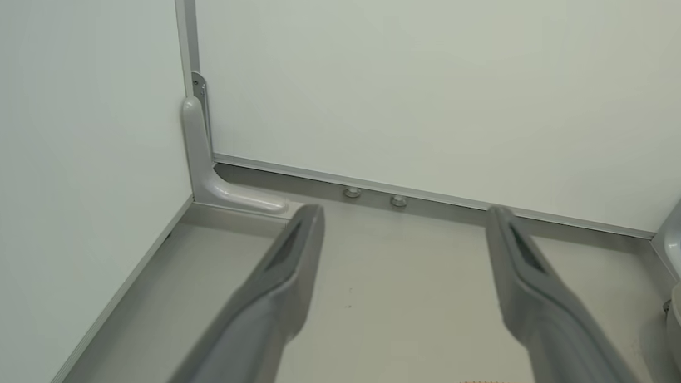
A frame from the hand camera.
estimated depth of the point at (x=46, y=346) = 43.9 cm
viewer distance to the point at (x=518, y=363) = 60.5 cm
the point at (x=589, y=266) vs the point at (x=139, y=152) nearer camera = The point at (x=139, y=152)
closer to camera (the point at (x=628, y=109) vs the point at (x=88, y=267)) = The point at (x=88, y=267)
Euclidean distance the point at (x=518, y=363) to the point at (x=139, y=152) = 64.2 cm
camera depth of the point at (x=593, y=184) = 75.6 cm
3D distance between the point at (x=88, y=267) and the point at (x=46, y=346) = 9.5 cm
